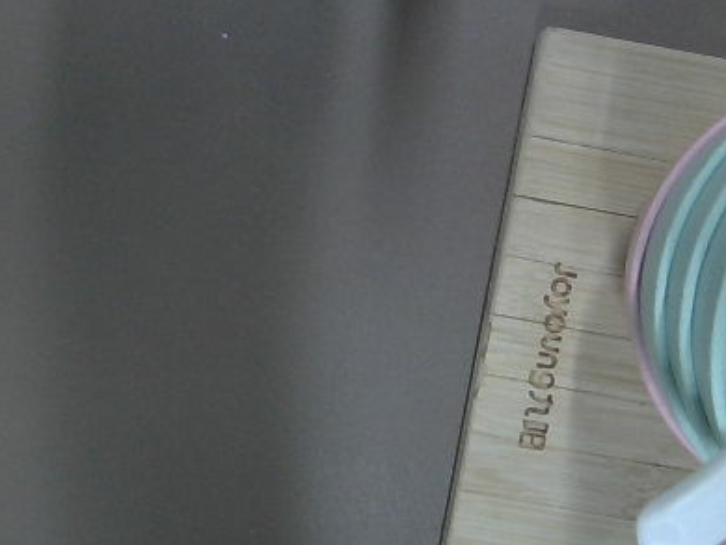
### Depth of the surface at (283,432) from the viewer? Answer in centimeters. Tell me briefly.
Around 34 cm.

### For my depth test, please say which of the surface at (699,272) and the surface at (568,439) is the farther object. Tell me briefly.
The surface at (568,439) sits farther back.

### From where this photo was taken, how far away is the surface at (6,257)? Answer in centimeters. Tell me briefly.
34 cm.

